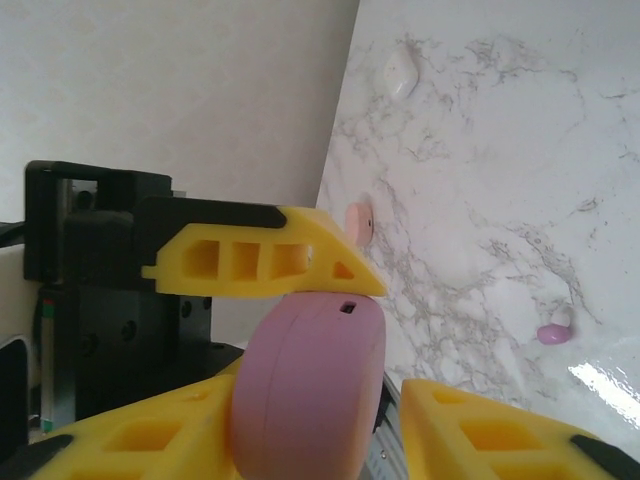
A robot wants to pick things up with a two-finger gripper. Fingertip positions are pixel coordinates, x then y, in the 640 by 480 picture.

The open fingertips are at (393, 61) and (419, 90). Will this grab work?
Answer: Yes

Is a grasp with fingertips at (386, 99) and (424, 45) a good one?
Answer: Yes

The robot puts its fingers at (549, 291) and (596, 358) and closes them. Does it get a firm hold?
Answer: No

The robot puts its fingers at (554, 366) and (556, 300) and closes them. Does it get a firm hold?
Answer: Yes

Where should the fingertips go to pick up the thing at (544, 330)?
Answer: [[545, 310], [565, 360]]

